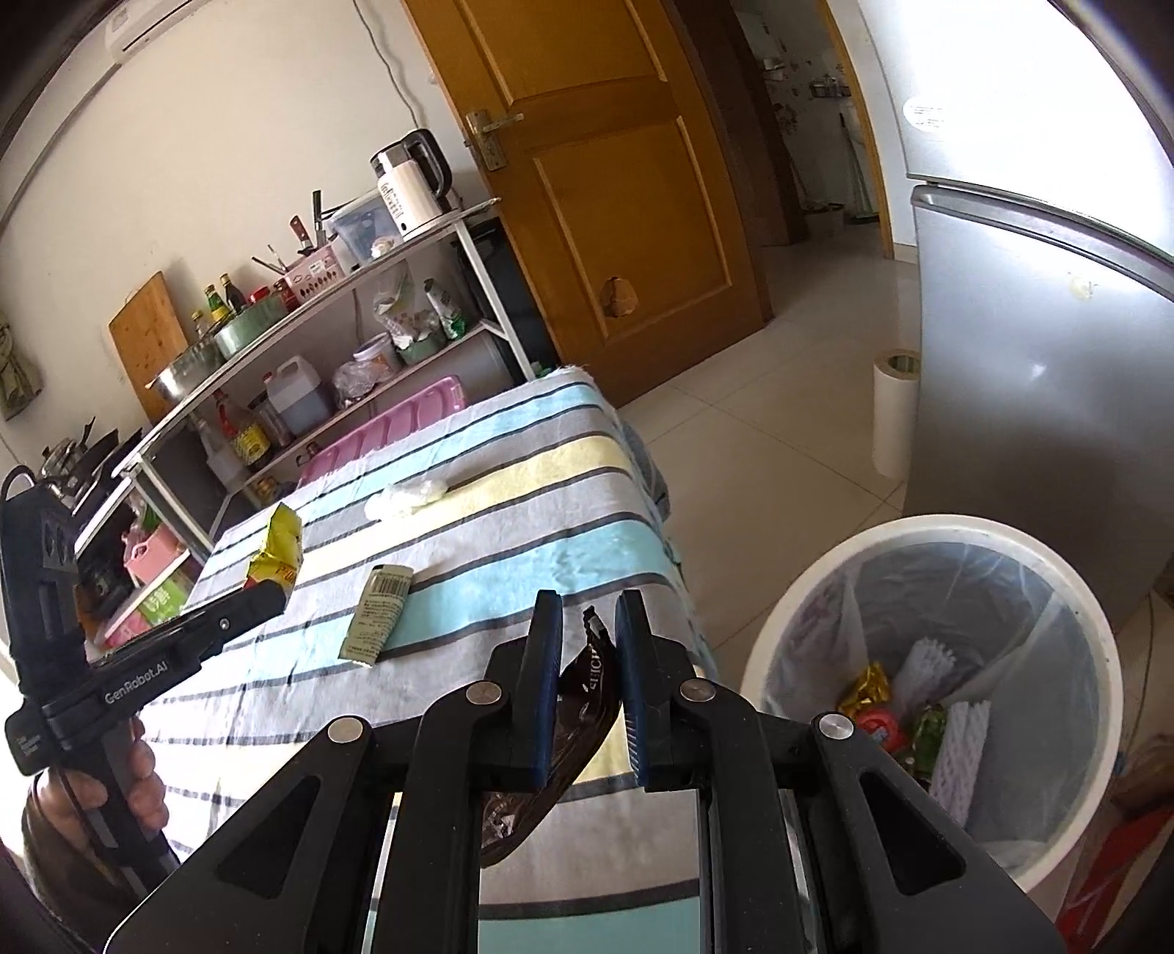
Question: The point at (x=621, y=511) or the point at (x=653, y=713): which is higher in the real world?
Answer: the point at (x=653, y=713)

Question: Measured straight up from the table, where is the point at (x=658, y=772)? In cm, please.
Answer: approx. 10.4 cm

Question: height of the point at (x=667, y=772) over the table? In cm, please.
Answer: approx. 10.3 cm

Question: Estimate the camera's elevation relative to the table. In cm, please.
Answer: approx. 18.2 cm

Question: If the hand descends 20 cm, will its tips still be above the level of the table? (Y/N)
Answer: N

